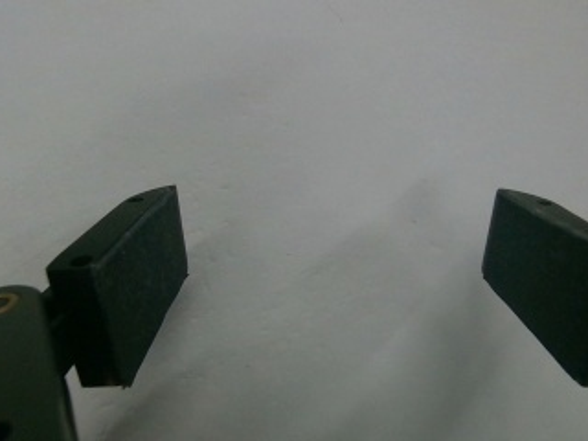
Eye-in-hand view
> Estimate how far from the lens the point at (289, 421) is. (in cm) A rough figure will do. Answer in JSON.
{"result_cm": 10}
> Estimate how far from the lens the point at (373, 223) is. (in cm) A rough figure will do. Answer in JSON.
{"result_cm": 12}
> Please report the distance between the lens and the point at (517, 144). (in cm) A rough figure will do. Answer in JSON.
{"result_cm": 14}
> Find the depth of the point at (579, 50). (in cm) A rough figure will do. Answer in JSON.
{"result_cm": 15}
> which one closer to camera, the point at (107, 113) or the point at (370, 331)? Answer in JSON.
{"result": "point at (370, 331)"}
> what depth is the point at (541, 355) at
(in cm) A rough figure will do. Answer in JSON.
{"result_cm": 11}
